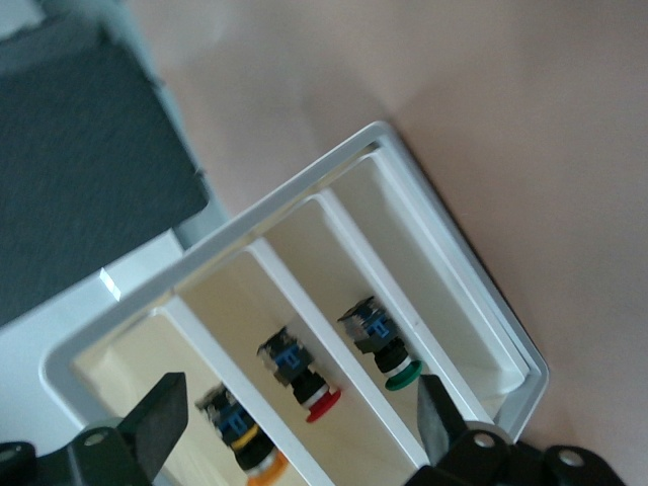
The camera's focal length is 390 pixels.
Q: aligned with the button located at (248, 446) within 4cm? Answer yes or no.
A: no
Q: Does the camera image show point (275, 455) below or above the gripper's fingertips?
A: below
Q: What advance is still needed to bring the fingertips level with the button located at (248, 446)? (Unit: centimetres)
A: 10.6cm
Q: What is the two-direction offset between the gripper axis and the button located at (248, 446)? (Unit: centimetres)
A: 4.6cm to the left, 8.9cm down
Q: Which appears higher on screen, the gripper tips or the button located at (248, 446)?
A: the gripper tips
